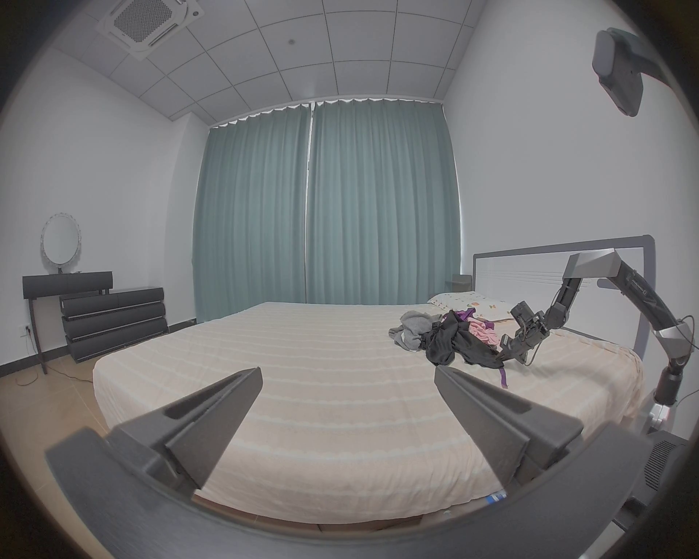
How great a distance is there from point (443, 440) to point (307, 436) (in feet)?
0.853

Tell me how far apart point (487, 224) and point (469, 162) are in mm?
713

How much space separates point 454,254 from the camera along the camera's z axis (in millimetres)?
1893

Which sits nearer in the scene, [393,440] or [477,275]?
[393,440]

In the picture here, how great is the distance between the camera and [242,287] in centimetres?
206.6

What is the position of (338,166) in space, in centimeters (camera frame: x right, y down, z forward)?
(-11.3, -125.1, 189.6)

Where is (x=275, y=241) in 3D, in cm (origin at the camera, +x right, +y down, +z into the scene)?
(-80.6, -42.2, 199.4)

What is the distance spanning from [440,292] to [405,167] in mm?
1433

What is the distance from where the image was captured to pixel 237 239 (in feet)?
6.652

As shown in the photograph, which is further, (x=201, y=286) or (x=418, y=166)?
(x=201, y=286)

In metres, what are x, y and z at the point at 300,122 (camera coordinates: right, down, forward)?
(-0.593, -1.946, 1.883)

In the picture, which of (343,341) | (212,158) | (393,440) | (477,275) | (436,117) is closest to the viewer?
(393,440)

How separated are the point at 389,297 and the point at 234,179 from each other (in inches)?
93.89

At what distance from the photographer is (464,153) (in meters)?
1.550

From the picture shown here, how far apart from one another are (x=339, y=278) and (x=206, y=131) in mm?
2978

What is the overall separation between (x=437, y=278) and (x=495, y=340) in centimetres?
135.4

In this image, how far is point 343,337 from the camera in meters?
0.840

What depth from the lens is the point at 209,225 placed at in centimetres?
204.5

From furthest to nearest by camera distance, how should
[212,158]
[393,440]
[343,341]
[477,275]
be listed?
[212,158], [477,275], [343,341], [393,440]

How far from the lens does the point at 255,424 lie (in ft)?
0.994

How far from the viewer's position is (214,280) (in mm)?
2089

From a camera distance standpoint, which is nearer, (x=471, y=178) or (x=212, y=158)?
(x=471, y=178)

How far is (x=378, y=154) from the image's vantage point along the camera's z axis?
1861 millimetres
